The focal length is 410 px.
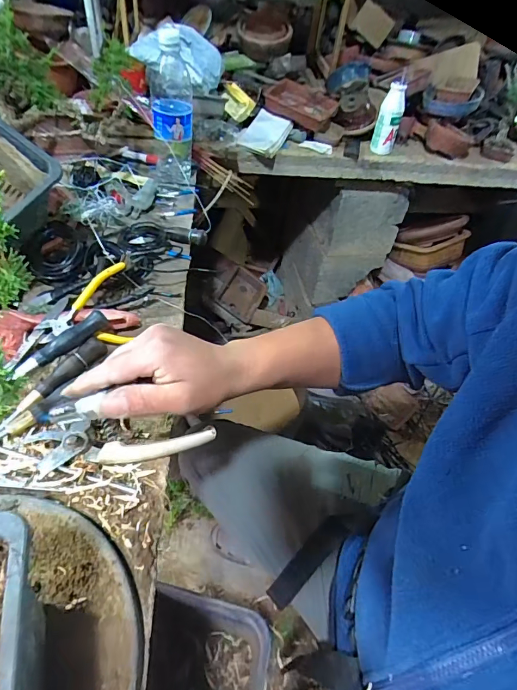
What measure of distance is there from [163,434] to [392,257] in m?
0.986

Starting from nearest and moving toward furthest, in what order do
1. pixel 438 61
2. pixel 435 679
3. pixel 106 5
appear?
pixel 435 679 < pixel 438 61 < pixel 106 5

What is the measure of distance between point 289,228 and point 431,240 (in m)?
0.619

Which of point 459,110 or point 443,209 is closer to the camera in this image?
point 459,110

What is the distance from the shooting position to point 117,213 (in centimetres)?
66.2

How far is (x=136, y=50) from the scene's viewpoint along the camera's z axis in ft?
2.702

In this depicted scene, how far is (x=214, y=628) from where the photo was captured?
775 millimetres

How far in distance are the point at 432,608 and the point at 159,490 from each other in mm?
234

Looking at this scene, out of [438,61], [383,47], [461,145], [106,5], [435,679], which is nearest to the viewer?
[435,679]

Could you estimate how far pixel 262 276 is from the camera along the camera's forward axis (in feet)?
5.055

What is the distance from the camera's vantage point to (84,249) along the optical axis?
55.3cm

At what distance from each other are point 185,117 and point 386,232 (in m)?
0.660

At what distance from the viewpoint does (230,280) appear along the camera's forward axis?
1335 mm

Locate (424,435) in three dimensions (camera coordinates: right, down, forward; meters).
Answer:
(0.502, 0.272, 1.233)

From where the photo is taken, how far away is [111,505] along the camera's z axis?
35.5 cm

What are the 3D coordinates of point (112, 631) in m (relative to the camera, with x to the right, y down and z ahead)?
(-0.102, 0.200, 0.285)

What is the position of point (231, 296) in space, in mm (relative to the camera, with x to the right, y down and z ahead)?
(-84, -152, 1277)

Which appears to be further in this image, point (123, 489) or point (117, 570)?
point (123, 489)

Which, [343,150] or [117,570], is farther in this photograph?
[343,150]

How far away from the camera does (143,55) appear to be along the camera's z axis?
0.842 m

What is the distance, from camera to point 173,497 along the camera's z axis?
995mm

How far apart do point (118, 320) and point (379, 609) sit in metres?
0.390

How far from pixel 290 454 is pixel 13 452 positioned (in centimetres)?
35.1
